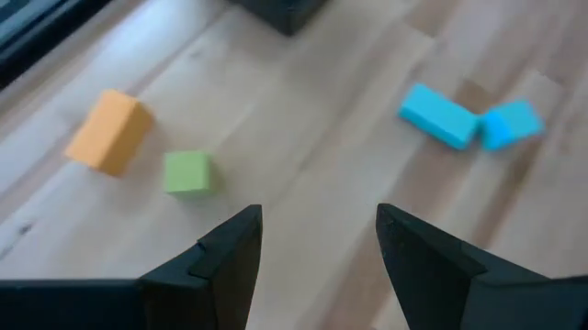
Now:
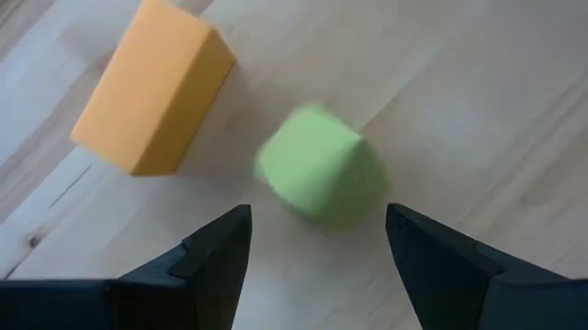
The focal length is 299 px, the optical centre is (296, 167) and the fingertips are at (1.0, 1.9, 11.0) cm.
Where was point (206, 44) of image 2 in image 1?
[135, 110]
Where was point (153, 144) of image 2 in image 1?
[107, 157]
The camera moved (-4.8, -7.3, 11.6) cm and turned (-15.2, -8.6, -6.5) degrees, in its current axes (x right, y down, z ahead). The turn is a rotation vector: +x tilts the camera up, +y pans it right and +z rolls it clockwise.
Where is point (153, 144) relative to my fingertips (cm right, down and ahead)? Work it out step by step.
In image 1: (107, 157)
Lens distortion: small
Corrected for the turn = (107, 157) rotated by (15.2, 8.6, 6.5) degrees = (164, 60)
Disparity in y = 60 − 144 = -84 px
Pixels from centre = 60 − 167 = -107 px
Depth = (focal length × move down − pixels from centre × move ahead) ÷ disparity = (299 × (-7.3) − (-107) × 11.6) ÷ (-84) = (-2182.7 − (-1241.2)) ÷ (-84) = -941.5 ÷ (-84) = 11.2 cm
Right of the camera = (x − centre x) × depth ÷ focal length = (153 − 296) × 11.2 ÷ 299 = -5.4 cm
Down from the camera = (y − centre y) × depth ÷ focal length = (144 − 167) × 11.2 ÷ 299 = -0.9 cm
From the fingertips = (right, down, depth) − fingertips = (-5.4, -0.9, 11.2) − (1.0, 1.9, 11.0) = (-6.4, -2.8, 0.2) cm
Would closing now pinch that exact spot? no
